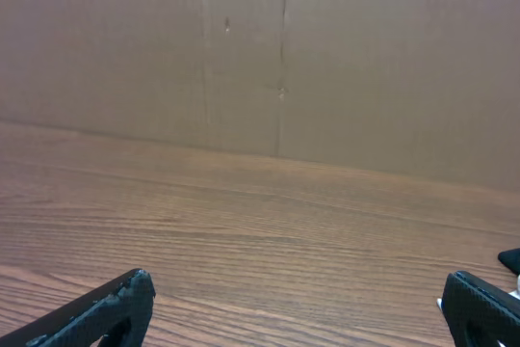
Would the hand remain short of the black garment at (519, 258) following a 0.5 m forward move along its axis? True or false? false
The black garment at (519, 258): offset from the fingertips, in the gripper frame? 0.271 m right, 0.184 m down, 0.233 m forward
